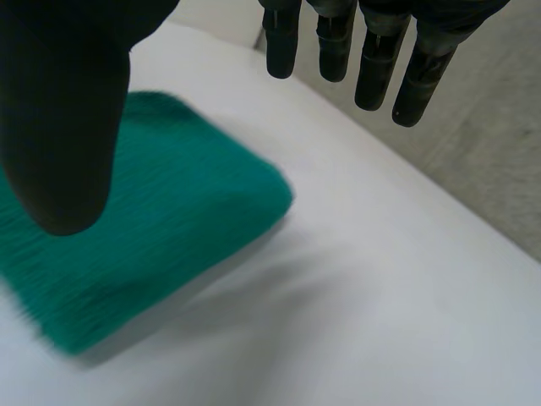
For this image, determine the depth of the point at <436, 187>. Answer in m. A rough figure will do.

0.63 meters.

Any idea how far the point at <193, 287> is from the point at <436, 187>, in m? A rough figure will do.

0.56 meters.

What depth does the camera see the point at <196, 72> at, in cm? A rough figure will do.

57 centimeters.

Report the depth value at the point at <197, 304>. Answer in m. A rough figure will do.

0.21 meters.

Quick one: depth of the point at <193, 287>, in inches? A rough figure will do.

9 inches.

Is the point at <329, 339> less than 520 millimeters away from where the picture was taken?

Yep.

